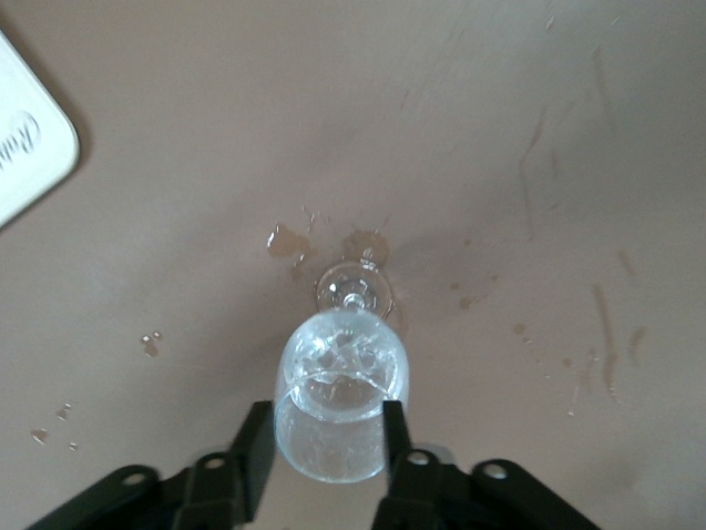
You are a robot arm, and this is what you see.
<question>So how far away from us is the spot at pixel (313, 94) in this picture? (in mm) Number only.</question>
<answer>356</answer>
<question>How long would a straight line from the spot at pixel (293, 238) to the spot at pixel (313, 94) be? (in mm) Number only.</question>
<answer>124</answer>
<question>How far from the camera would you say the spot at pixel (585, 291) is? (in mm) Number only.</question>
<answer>385</answer>
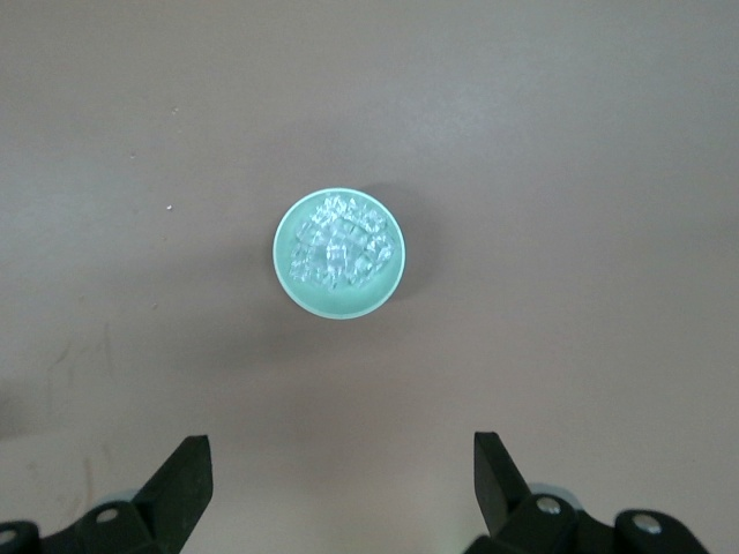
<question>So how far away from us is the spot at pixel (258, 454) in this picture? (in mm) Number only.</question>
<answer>573</answer>
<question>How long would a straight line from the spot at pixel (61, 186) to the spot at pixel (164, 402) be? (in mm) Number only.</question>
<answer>282</answer>
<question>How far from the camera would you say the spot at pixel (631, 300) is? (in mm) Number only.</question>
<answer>508</answer>
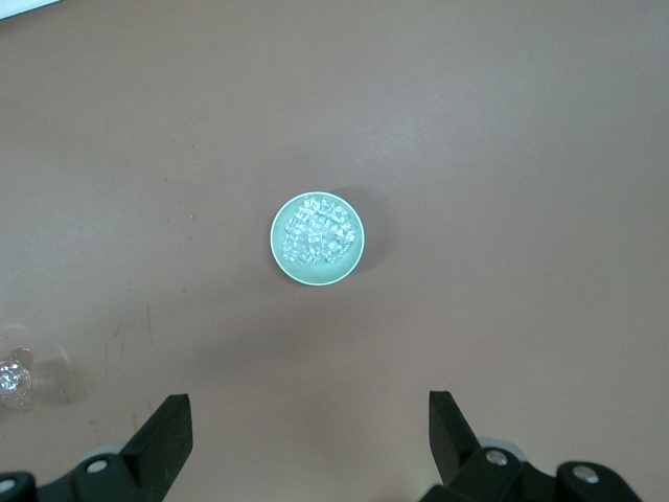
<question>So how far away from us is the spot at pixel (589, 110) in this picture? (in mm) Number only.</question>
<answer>585</answer>
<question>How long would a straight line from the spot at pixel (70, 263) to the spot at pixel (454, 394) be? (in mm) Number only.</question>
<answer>663</answer>
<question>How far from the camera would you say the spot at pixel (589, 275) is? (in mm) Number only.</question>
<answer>622</answer>
